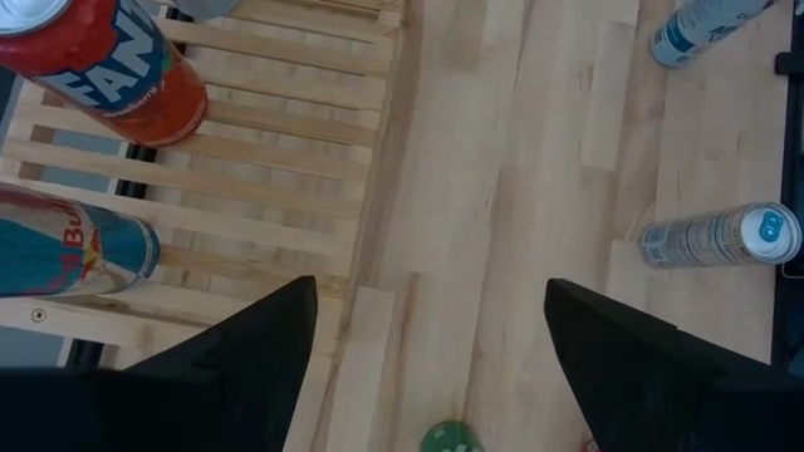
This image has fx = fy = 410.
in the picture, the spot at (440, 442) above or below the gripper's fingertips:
below
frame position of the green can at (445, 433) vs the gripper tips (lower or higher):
lower
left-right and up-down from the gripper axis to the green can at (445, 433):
1 in to the right, 10 in down
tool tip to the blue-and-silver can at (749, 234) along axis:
8 in
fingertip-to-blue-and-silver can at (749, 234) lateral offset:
11 in to the right
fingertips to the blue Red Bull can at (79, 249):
8 in
